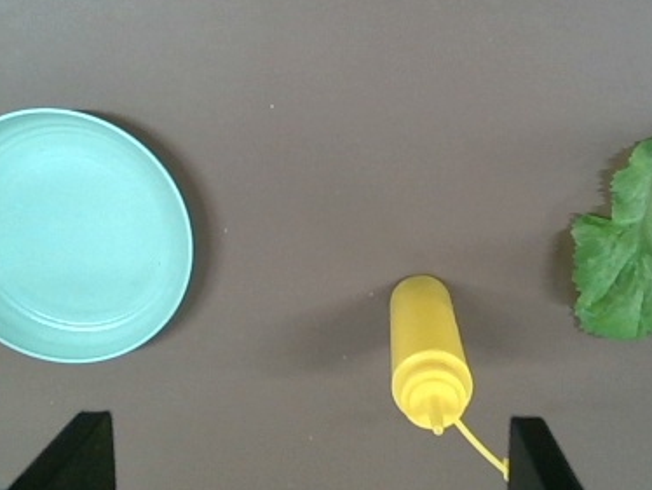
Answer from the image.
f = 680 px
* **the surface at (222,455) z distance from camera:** 590 mm
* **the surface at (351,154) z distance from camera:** 500 mm
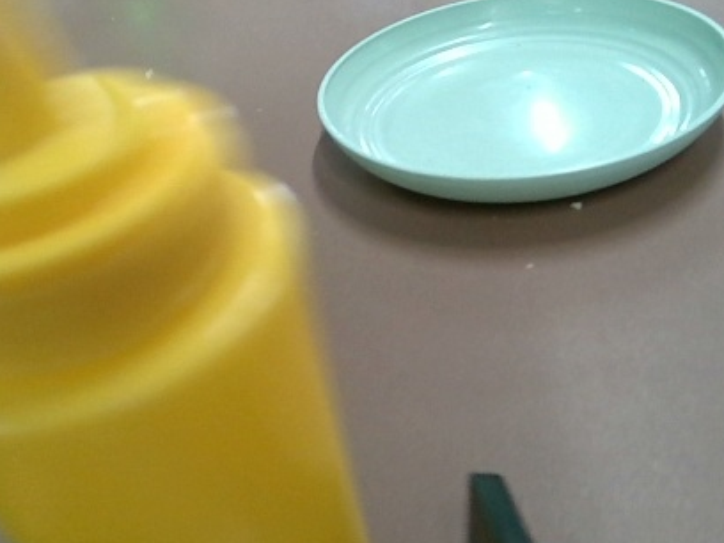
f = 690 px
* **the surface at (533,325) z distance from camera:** 243 mm
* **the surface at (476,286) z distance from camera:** 263 mm
